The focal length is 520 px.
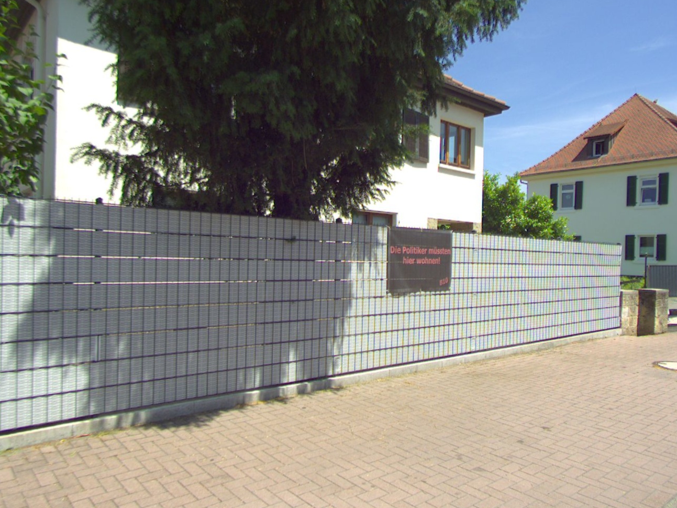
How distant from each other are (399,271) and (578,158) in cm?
3458

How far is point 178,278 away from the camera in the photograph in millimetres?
4468

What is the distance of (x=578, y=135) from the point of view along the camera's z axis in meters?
38.4

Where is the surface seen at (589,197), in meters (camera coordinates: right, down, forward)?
(16.78, -3.67, 35.56)

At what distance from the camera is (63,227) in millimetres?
3833

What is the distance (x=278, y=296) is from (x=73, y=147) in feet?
7.26

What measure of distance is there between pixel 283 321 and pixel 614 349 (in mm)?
5955

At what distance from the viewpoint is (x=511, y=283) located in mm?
7952

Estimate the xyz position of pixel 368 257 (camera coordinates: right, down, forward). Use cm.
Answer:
(33, 4, 595)

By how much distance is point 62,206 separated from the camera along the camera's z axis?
3865 millimetres

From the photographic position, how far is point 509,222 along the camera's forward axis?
1895 centimetres

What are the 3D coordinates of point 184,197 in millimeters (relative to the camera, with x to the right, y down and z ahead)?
(-1367, -482, 4548)

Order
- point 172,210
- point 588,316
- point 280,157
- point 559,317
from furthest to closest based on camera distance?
point 588,316 → point 559,317 → point 280,157 → point 172,210

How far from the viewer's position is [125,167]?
431cm

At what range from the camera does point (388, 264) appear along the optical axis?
6182 millimetres

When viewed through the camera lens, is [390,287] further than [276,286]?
Yes

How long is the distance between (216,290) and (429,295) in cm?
302

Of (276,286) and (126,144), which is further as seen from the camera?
(276,286)

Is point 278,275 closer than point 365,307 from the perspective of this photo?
Yes

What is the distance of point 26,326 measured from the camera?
3.68 metres

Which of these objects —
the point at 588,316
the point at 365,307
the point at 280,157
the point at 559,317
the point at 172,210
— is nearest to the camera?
the point at 172,210

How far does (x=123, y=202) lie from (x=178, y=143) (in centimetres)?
66

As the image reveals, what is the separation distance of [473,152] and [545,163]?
2457cm
